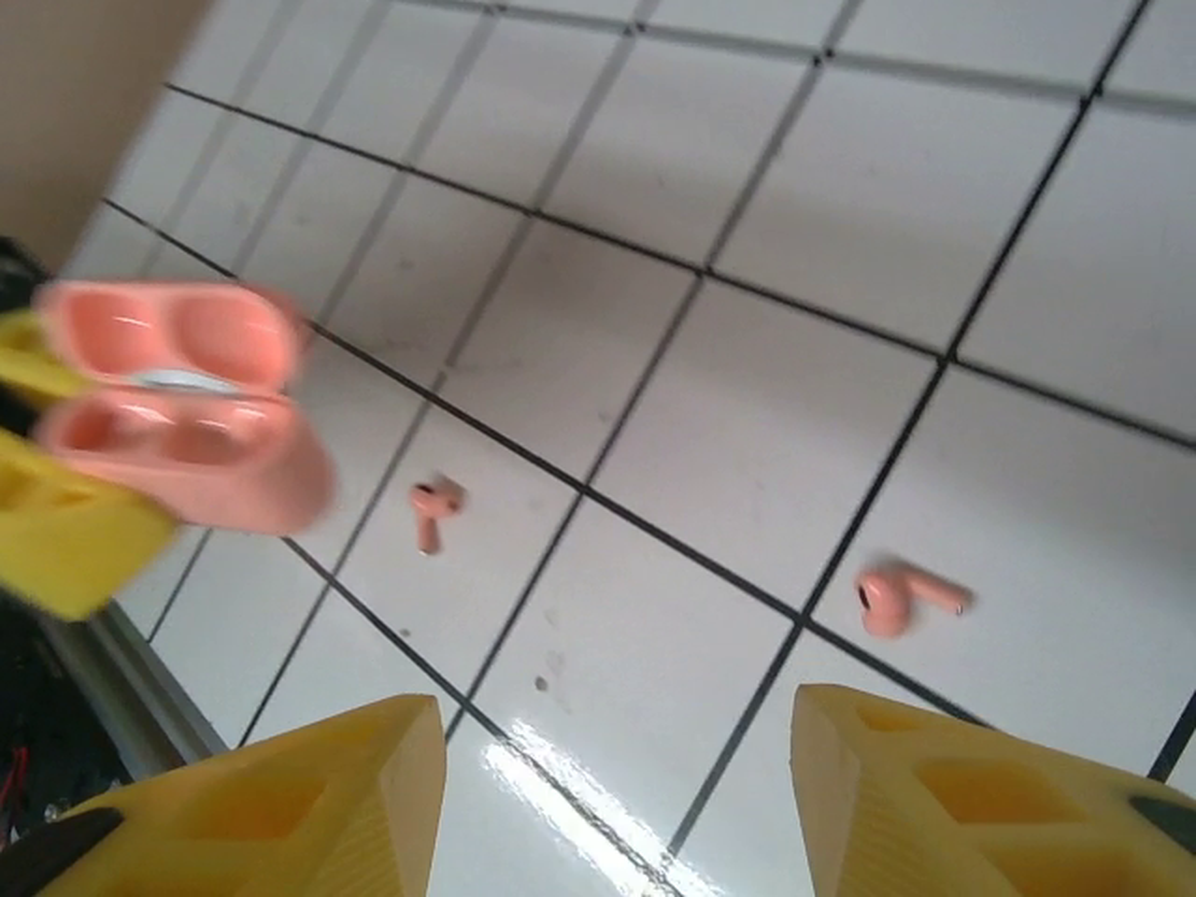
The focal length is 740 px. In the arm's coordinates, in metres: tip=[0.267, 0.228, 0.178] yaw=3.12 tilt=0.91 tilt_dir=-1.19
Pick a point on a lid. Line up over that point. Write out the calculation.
Lid: pixel (217, 337)
Where the gripper would land: (848, 722)
Gap right in the image ≈ -0.082 m
Gap up in the image ≈ 0.073 m
Image right, in the arm's axes = (cos(yaw), sin(yaw)) = (cos(3.12), sin(3.12)) = (-1.000, 0.022)
Image up, in the arm's axes = (-sin(yaw), cos(yaw)) = (-0.022, -1.000)
Move = gap right × image right + gap up × image up = -0.082 × (-1.000, 0.022) + 0.073 × (-0.022, -1.000) = (0.080, -0.075) m
Goal = tip + move = (0.267, 0.228) + (0.080, -0.075) = (0.347, 0.153) m
Distance to move = √(0.080² + (-0.075)²) = 0.110 m
Lined up already (within 0.02 m)? 0.110 ≥ 0.02, so no
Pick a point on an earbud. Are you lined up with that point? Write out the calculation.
Earbud: pixel (886, 587)
Where the gripper would land: (848, 722)
Gap right in the image ≈ 0.018 m
Gap up in the image ≈ 0.038 m
Image right, in the arm's axes = (cos(yaw), sin(yaw)) = (cos(3.12), sin(3.12)) = (-1.000, 0.022)
Image up, in the arm's axes = (-sin(yaw), cos(yaw)) = (-0.022, -1.000)
Move = gap right × image right + gap up × image up = 0.018 × (-1.000, 0.022) + 0.038 × (-0.022, -1.000) = (-0.019, -0.038) m
Goal = tip + move = (0.267, 0.228) + (-0.019, -0.038) = (0.248, 0.190) m
Distance to move = √((-0.019)² + (-0.038)²) = 0.042 m
Lined up (within 0.02 m)? 0.042 ≥ 0.02, so no
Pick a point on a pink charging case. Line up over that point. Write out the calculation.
Pink charging case: pixel (189, 425)
Where the gripper would land: (848, 722)
Gap right in the image ≈ -0.095 m
Gap up in the image ≈ 0.059 m
Image right, in the arm's axes = (cos(yaw), sin(yaw)) = (cos(3.12), sin(3.12)) = (-1.000, 0.022)
Image up, in the arm's axes = (-sin(yaw), cos(yaw)) = (-0.022, -1.000)
Move = gap right × image right + gap up × image up = -0.095 × (-1.000, 0.022) + 0.059 × (-0.022, -1.000) = (0.094, -0.061) m
Goal = tip + move = (0.267, 0.228) + (0.094, -0.061) = (0.361, 0.167) m
Distance to move = √(0.094² + (-0.061)²) = 0.112 m
Lined up already (within 0.02 m)? 0.112 ≥ 0.02, so no
